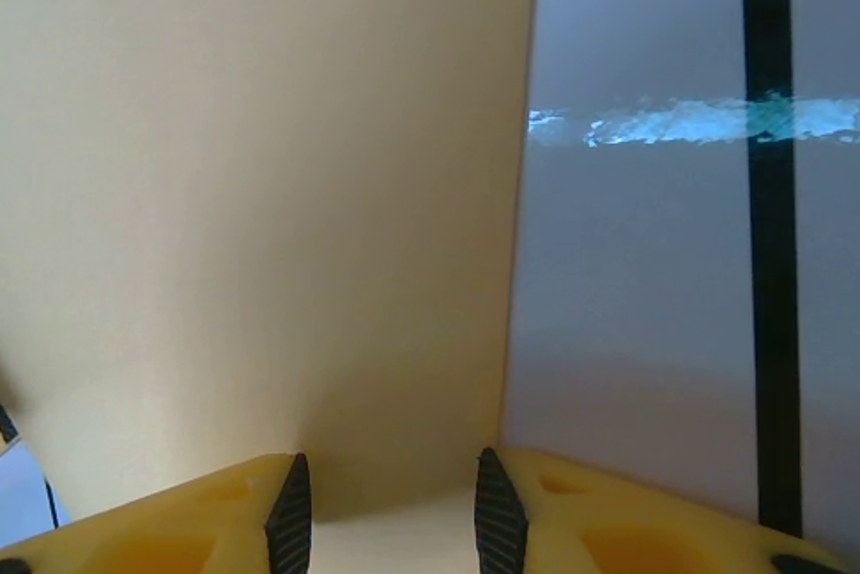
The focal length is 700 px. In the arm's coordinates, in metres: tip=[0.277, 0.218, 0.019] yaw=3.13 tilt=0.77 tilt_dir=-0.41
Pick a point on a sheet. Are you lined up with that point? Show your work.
Sheet: pixel (207, 114)
Going straight down, the gripper lands at: (449, 454)
Error right in the picture ≈ -0.051 m
Error up in the picture ≈ 0.049 m
Picture right, in the arm's axes = (cos(yaw), sin(yaw)) = (cos(3.13), sin(3.13)) = (-1.000, 0.012)
Picture up, in the arm's axes = (-sin(yaw), cos(yaw)) = (-0.012, -1.000)
Move = error right × picture right + error up × picture up = -0.051 × (-1.000, 0.012) + 0.049 × (-0.012, -1.000) = (0.050, -0.050) m
Target = tip + move = (0.277, 0.218) + (0.050, -0.050) = (0.327, 0.168) m
Distance to move = √(0.050² + (-0.050)²) = 0.071 m
Lined up (within 0.02 m)? 0.071 ≥ 0.02, so no
